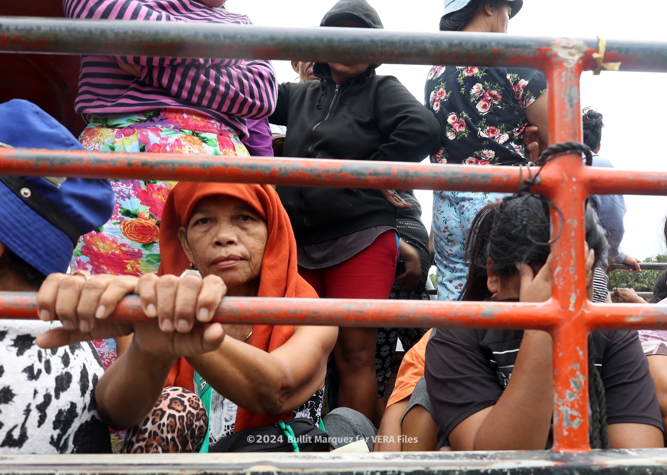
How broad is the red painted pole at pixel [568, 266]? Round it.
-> 5 cm
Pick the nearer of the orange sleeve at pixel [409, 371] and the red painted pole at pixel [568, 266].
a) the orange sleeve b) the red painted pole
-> b) the red painted pole
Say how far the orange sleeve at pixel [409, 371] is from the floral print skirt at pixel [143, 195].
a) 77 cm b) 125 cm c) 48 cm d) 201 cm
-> a) 77 cm
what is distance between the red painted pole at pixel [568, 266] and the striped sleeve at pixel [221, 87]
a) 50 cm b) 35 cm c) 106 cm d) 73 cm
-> c) 106 cm
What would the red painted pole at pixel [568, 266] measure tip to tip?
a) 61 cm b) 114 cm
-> a) 61 cm
